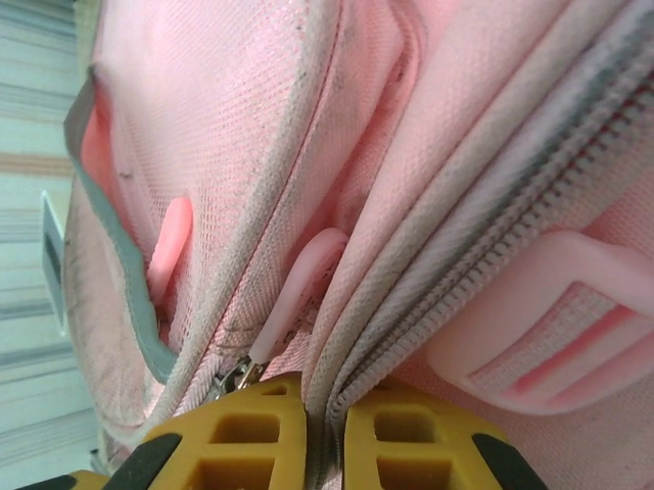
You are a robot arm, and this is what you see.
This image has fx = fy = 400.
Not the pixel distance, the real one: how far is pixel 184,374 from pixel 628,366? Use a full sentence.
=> The distance separating pixel 184,374 and pixel 628,366 is roughly 0.091 m.
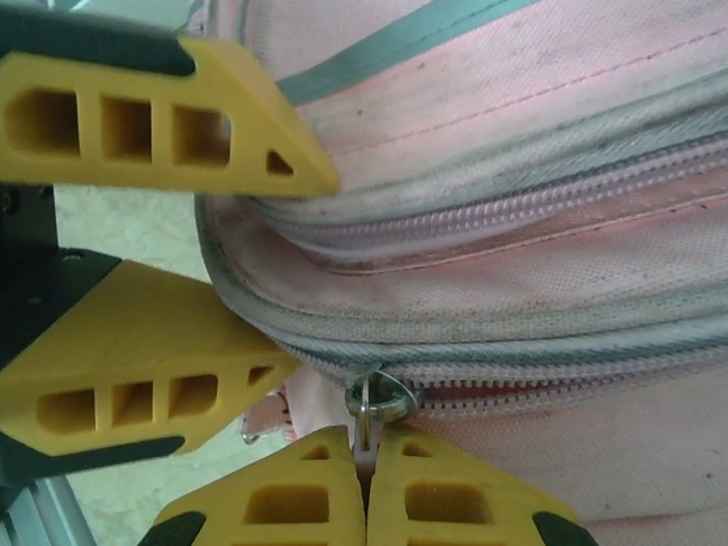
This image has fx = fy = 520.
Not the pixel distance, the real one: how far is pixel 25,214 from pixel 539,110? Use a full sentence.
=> The distance separating pixel 25,214 and pixel 539,110 is roughly 0.122 m.
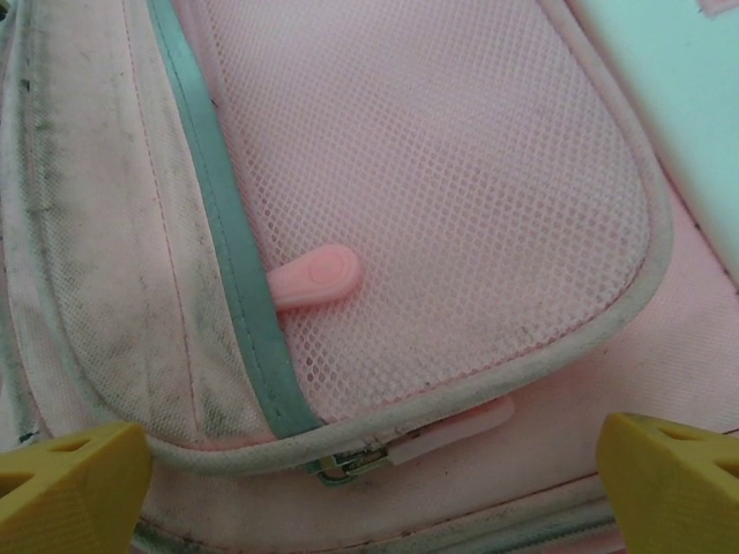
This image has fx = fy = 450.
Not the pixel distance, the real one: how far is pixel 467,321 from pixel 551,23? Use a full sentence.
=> The distance separating pixel 467,321 and pixel 551,23 is roughly 0.078 m.
